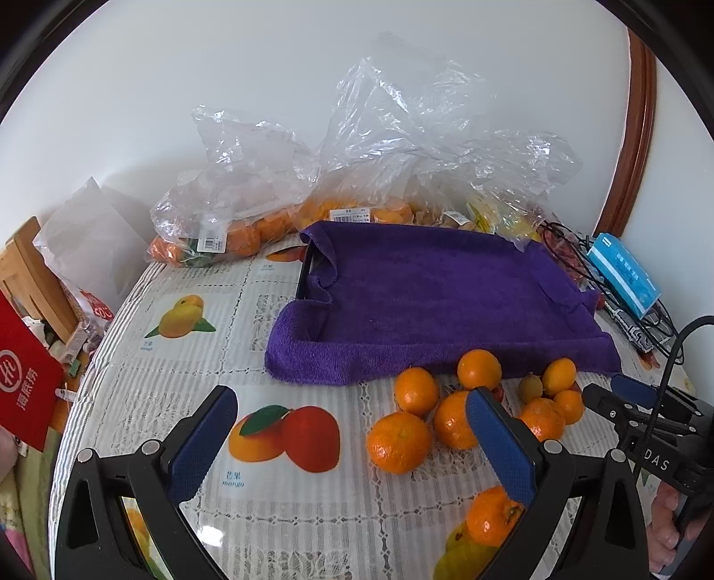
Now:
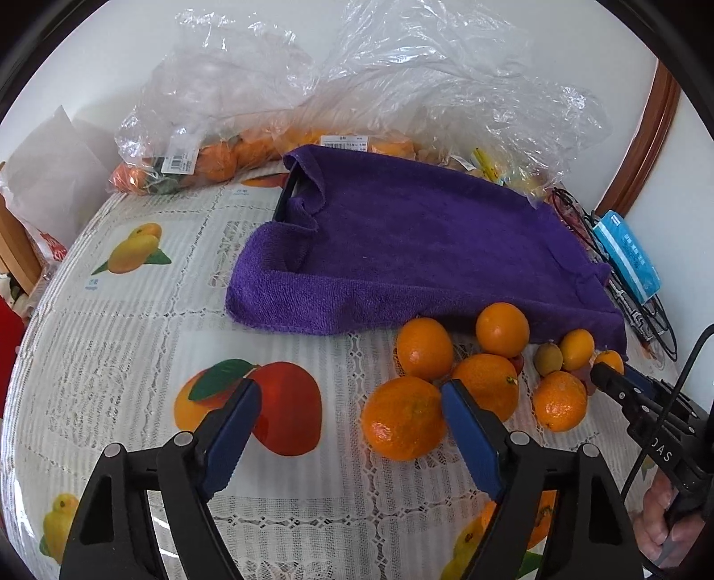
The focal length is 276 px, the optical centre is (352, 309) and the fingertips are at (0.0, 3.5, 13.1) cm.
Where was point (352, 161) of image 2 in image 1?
[358, 232]
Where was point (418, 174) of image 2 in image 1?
[416, 236]
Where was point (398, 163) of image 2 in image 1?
[397, 230]
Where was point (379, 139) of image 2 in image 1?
[379, 209]
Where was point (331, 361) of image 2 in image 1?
[346, 404]
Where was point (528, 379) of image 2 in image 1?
[512, 407]
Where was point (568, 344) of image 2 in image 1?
[549, 374]
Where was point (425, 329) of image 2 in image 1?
[415, 376]
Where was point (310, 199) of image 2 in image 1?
[325, 272]
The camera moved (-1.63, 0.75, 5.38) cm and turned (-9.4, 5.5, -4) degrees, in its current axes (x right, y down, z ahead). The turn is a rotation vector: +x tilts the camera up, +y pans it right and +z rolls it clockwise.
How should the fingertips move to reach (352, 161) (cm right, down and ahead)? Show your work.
Match in image 1: (358, 232)
Lens distortion: too large to triangulate
Depth by eye ≈ 26.9 cm
Right of the camera ≈ -0.1 cm
Down from the camera ≈ -16.2 cm
From the fingertips = (right, down, depth) - fingertips = (-0.1, -16.2, 26.9) - (0.0, 3.5, 13.1) = (-0.1, -19.7, 13.8) cm
Would closing now pinch that exact spot? no
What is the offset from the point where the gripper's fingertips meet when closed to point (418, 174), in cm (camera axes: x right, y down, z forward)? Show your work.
Match in image 1: (416, 236)
Lens distortion: too large to triangulate
Depth by eye ≈ 28.4 cm
Right of the camera ≈ 7.5 cm
Down from the camera ≈ -15.6 cm
From the fingertips = (right, down, depth) - fingertips = (7.5, -15.6, 28.4) - (0.0, 3.5, 13.1) = (7.5, -19.1, 15.3) cm
Would closing now pinch that exact spot? no
